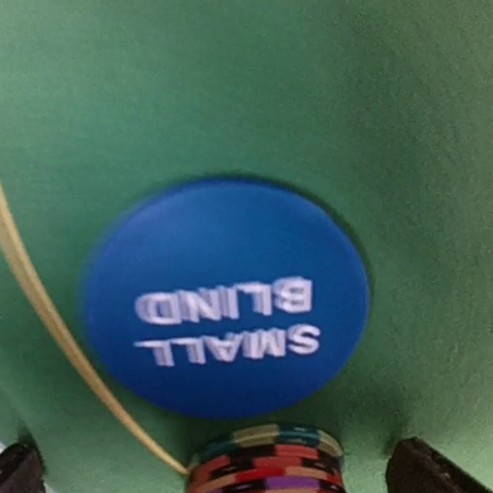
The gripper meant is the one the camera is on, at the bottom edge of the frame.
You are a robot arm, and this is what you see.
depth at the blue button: 7 cm.
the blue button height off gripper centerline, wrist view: Up by 5 cm.
